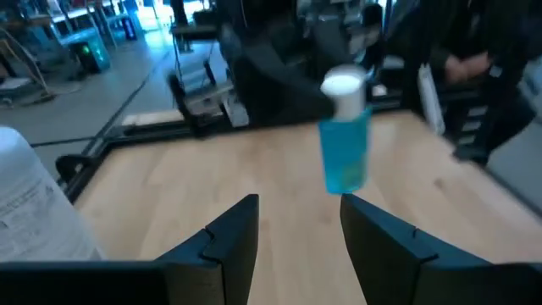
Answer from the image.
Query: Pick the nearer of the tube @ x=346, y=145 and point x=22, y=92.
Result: The tube @ x=346, y=145 is nearer the lens.
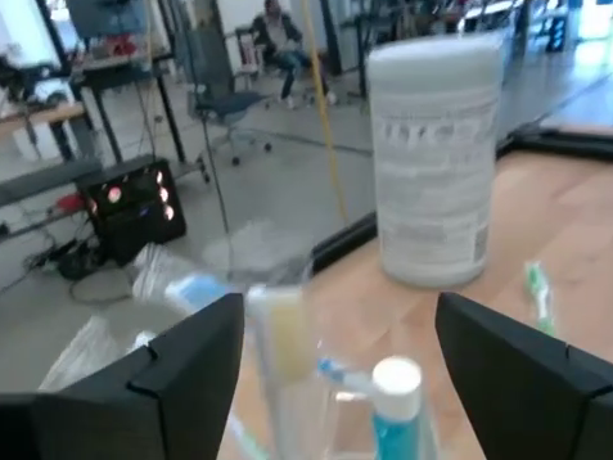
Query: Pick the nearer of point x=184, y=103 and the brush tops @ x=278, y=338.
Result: The brush tops @ x=278, y=338 is nearer the lens.
